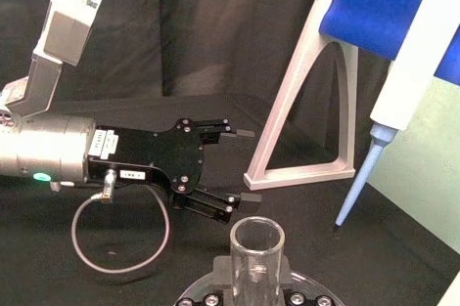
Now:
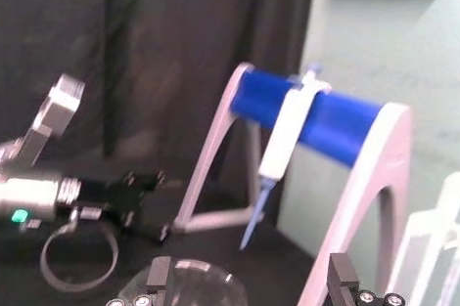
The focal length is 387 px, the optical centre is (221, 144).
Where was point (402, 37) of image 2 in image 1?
out of view
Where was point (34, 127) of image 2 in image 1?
[38, 52]
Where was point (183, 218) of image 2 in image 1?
[255, 173]
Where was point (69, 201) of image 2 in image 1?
[103, 158]
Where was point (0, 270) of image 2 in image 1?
[35, 234]
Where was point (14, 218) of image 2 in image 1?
[37, 178]
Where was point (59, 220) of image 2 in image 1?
[93, 181]
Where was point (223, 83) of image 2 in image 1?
[304, 3]
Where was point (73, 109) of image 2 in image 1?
[87, 23]
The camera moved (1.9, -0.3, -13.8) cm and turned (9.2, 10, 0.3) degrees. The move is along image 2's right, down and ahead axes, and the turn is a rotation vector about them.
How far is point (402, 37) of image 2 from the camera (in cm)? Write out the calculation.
In image 1: out of view, so can't triangulate
Depth: about 77.2 cm
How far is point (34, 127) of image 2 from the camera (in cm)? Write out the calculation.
In image 1: (38, 52)
Lens distortion: small
Corrected for the turn = (38, 52) rotated by (-9.2, -10, -0.3) degrees = (-47, 111)
Shift in x = -47 - 34 = -81 px
Pixels from centre = -47 - 221 = -268 px
Depth = (focal length * move right - pixels from centre * move ahead) / shift = (387 * 1.9 - (-268) * (-13.8)) / (-81) = (735.3 - 3698.4) / (-81) = -2963.1 / (-81) = 36.6 cm
